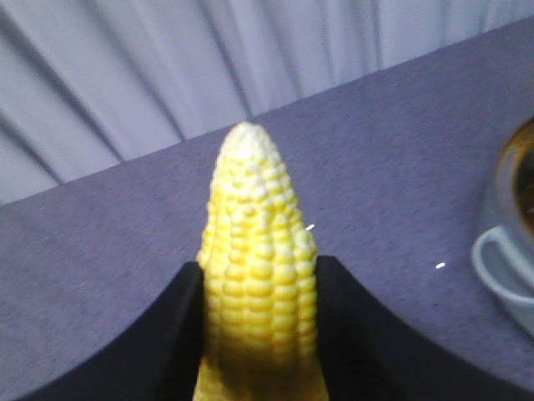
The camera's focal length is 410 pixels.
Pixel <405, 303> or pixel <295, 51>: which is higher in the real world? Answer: pixel <295, 51>
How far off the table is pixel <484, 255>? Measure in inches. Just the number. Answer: 4.3
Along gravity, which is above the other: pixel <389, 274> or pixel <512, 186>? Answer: pixel <512, 186>
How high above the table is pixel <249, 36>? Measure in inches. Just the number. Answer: 5.9
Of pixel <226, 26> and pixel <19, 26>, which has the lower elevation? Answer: pixel <226, 26>
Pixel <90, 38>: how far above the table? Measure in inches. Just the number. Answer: 8.8
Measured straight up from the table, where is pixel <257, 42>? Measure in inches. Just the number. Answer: 5.4
